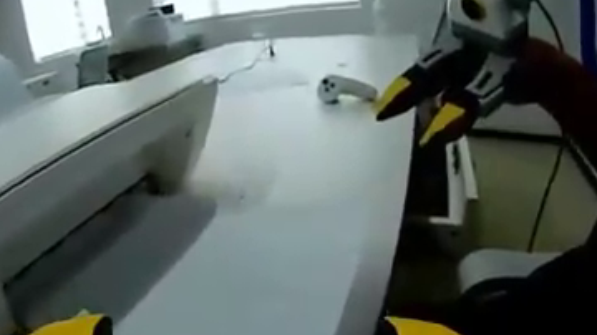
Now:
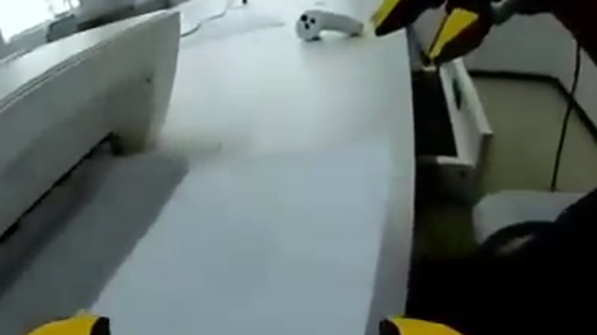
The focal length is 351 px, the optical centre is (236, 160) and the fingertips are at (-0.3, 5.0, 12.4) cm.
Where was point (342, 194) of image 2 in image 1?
[337, 243]
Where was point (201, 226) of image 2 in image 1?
[223, 262]
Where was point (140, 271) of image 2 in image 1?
[167, 293]
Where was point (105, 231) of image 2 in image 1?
[142, 256]
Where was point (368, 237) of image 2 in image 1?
[345, 284]
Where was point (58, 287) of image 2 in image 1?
[98, 298]
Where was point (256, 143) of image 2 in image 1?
[274, 195]
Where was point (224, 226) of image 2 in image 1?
[244, 260]
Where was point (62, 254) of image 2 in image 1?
[103, 271]
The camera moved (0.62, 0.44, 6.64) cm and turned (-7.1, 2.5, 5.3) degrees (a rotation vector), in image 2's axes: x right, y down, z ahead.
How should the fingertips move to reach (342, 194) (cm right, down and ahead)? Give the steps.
Same point in image 1: (337, 243)
Lens distortion: too large to triangulate
Depth by eye ≈ 18.7 cm
Right of the camera ≈ 5.8 cm
Down from the camera ≈ 1.9 cm
From the fingertips = (right, down, depth) - fingertips = (5.8, 1.9, 18.7) - (-0.3, 5.0, 12.4) = (6.1, -3.1, 6.3) cm
Would closing now pinch that exact spot? no
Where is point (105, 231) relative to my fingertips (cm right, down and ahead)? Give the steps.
Same point in image 1: (142, 256)
Lens distortion: too large to triangulate
Depth by eye ≈ 25.7 cm
Right of the camera ≈ -10.3 cm
Down from the camera ≈ 5.5 cm
From the fingertips = (right, down, depth) - fingertips = (-10.3, 5.5, 25.7) - (-0.3, 5.0, 12.4) = (-10.0, 0.5, 13.3) cm
Would closing now pinch that exact spot? no
